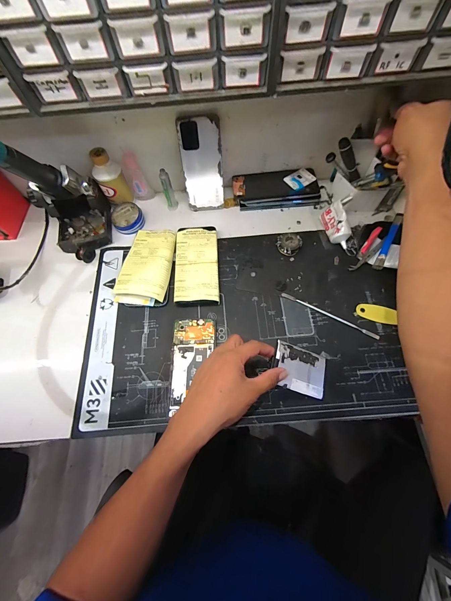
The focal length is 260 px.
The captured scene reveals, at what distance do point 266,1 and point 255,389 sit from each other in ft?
1.310

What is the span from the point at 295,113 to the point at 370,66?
0.162 m

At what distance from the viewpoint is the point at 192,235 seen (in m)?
0.496

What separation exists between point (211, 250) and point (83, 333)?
0.266m

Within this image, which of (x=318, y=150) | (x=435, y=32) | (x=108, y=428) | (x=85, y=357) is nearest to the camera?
(x=435, y=32)

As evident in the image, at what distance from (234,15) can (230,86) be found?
0.060 meters

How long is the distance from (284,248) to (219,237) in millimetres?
130

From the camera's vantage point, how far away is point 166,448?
28.5 centimetres

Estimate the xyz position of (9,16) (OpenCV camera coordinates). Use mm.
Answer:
(-201, -265, 241)

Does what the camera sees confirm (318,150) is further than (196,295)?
Yes

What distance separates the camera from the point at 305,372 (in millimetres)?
382

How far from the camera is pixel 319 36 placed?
272mm

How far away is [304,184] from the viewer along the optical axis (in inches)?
20.65

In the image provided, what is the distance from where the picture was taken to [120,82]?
296 millimetres

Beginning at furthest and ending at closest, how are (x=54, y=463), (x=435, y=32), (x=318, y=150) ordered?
(x=54, y=463) → (x=318, y=150) → (x=435, y=32)

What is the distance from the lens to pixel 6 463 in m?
0.854

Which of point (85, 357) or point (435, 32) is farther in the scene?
point (85, 357)

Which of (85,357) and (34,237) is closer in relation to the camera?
(85,357)

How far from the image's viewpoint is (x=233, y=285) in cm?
47.2

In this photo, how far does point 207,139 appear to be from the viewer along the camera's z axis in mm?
456

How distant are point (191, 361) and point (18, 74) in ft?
1.317

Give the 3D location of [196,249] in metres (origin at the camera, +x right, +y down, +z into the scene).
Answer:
(-0.054, -0.096, 0.484)

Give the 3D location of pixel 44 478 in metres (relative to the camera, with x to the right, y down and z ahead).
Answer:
(-0.690, 0.678, 0.988)
